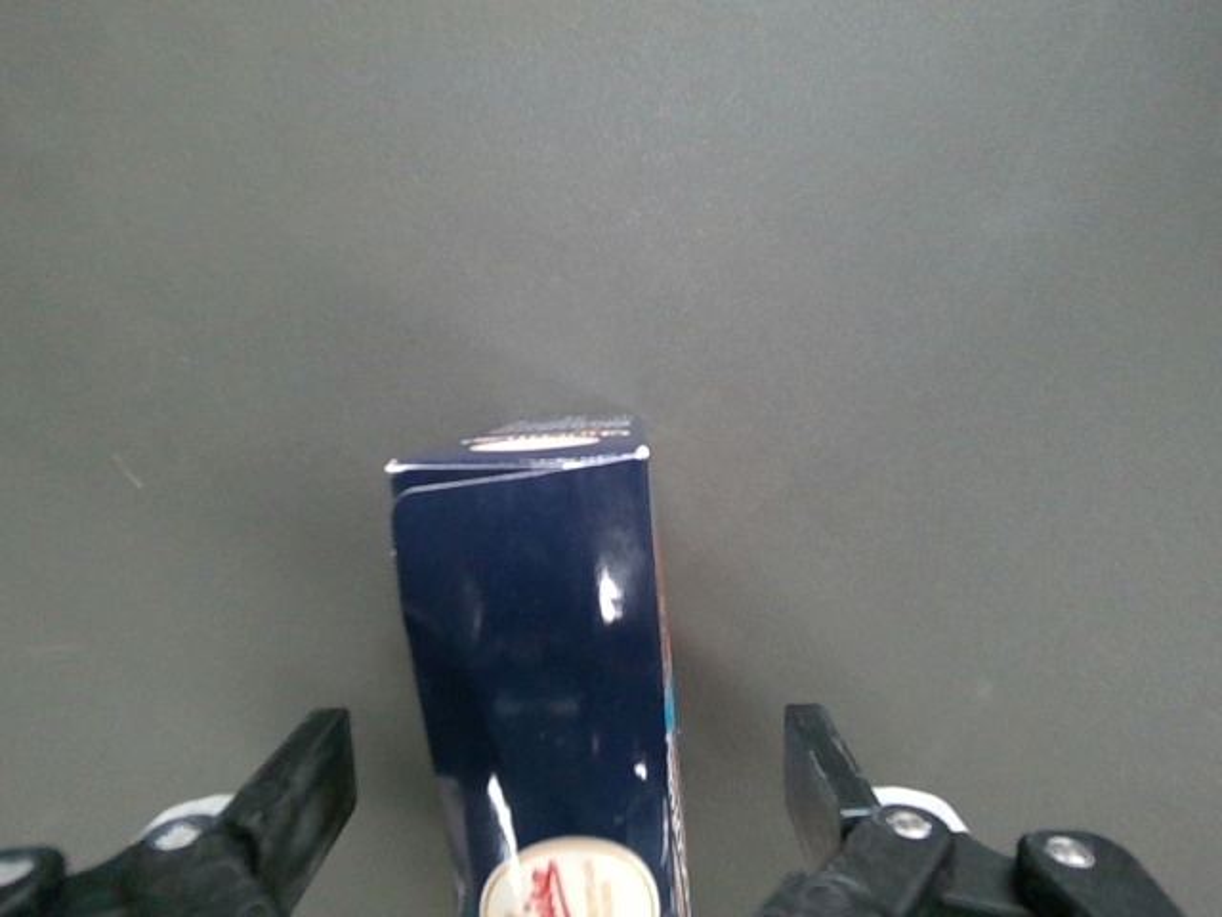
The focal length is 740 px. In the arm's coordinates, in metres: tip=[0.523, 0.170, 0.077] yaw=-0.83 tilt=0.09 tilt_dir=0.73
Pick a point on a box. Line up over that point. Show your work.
Box: pixel (535, 633)
Spot straight below the gripper: (561, 705)
Gap right in the picture ≈ -0.001 m
Gap up in the picture ≈ 0.029 m
Picture right, in the arm's axes = (cos(yaw), sin(yaw)) = (cos(-0.83), sin(-0.83)) = (0.675, -0.738)
Picture up, in the arm's axes = (-sin(yaw), cos(yaw)) = (0.738, 0.675)
Move = gap right × picture right + gap up × picture up = -0.001 × (0.675, -0.738) + 0.029 × (0.738, 0.675) = (0.021, 0.020) m
New position = tip + move = (0.523, 0.170) + (0.021, 0.020) = (0.544, 0.190) m
Length of the move = √(0.021² + 0.020²) = 0.029 m
Lined up already (within 0.02 m)? 0.029 ≥ 0.02, so no
